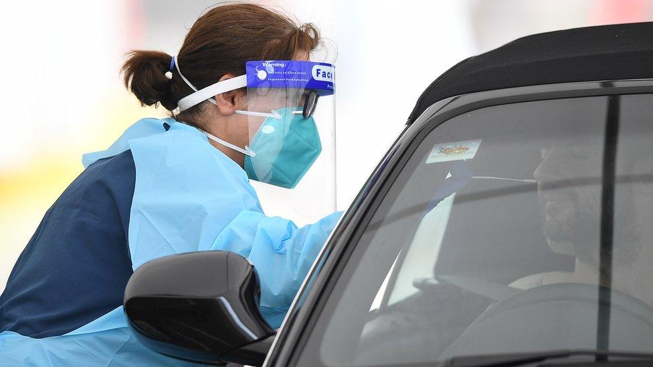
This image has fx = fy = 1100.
If you stretched a string from the surface at (291, 126) straight to the white elastic strap at (207, 89), how long would it be?
[a] 0.07 m [b] 0.13 m
Answer: [b] 0.13 m
If you stretched a string from the clear face shield at (286, 135) straight to the surface at (622, 309), how long would it be?
[a] 1.97 m [b] 0.68 m [c] 1.39 m [d] 0.97 m
Answer: [b] 0.68 m
If you stretched a string from the surface at (145, 204) straight to the blue surgical mask at (283, 149), how long would it be?
[a] 0.22 m [b] 0.34 m
Answer: [b] 0.34 m
How far into the scene is the white elastic strap at (207, 89), counting from the camera?
[a] 2.92 m [b] 6.05 m [c] 0.68 m [d] 1.41 m
Answer: [d] 1.41 m
Am I right that the blue surgical mask is closer to the camera than the surface at (145, 204), or not?
[a] No [b] Yes
Answer: [a] No
Which of the two, the clear face shield or the surface at (622, 309), is further from the camera?
[a] the surface at (622, 309) [b] the clear face shield
Answer: [b] the clear face shield
distance from camera to the surface at (291, 126)?
[a] 0.77 m [b] 1.47 m
Answer: [b] 1.47 m
Along the viewing direction, how far away is the surface at (237, 269)?
[a] 0.94 m [b] 0.57 m
Answer: [a] 0.94 m
